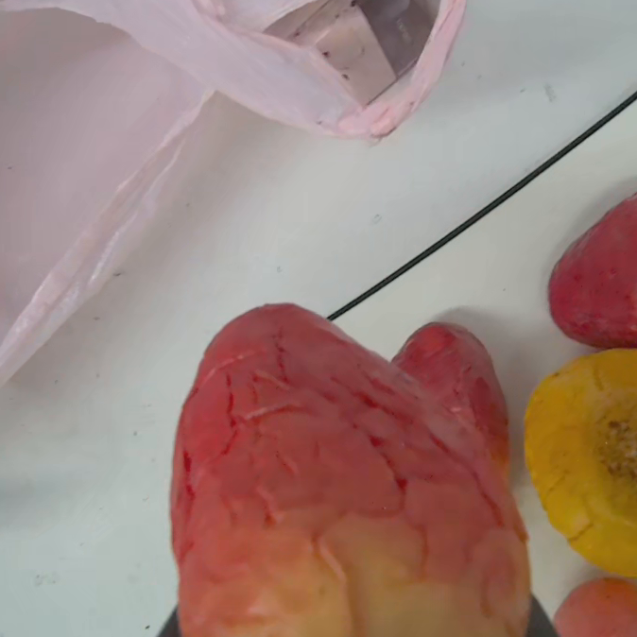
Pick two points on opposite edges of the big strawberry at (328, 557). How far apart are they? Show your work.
Real size ≈ 4.4 cm
Endpoints: (177, 573), (524, 537)
Size in the image = √((524 − 177)² + (573 − 537)²) = 349 px
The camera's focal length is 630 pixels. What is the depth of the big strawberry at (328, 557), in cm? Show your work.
Depth = focal length × real size / size in the image = 630 × 4.4 / 349 = 7.9 cm
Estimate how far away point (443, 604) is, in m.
0.073
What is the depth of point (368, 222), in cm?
29.1
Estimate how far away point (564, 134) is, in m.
0.266
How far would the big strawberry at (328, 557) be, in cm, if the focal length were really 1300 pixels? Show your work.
Depth = focal length × real size / size in the image = 1300 × 4.4 / 349 = 16.4 cm
